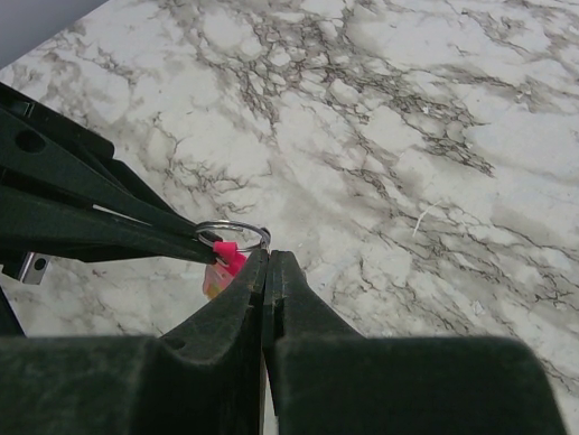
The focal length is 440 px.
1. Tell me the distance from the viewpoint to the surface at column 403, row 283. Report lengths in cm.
It's roughly 33.8 cm from the lens.
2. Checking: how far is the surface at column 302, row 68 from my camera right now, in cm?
The depth is 47.0 cm.
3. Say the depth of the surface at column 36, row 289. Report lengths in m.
The surface at column 36, row 289 sits about 0.394 m away.
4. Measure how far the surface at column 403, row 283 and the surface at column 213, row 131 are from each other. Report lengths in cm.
It comes to 24.1 cm.
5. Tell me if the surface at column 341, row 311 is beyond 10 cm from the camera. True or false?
true
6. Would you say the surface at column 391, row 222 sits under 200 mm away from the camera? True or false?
false
